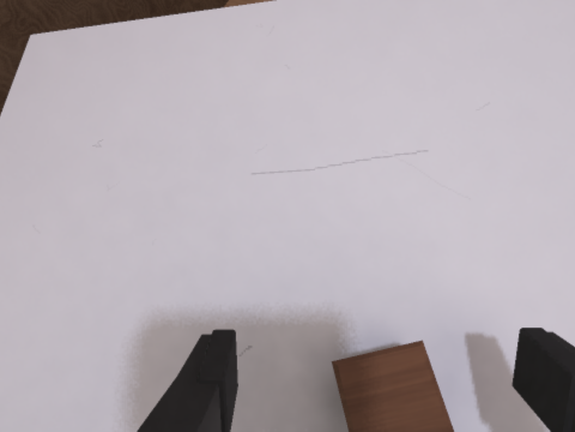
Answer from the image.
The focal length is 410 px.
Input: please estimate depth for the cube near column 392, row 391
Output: Estimated at 11.2 cm.
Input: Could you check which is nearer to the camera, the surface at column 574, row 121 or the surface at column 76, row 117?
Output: That would be the surface at column 574, row 121.
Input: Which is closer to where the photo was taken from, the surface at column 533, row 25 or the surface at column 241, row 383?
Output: It looks like the surface at column 241, row 383 is nearer.
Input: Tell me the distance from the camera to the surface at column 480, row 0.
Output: That's 19.8 cm.
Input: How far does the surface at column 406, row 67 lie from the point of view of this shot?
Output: Somewhere near 18.9 cm.
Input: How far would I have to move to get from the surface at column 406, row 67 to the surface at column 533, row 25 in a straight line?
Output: That's roughly 5.9 cm.
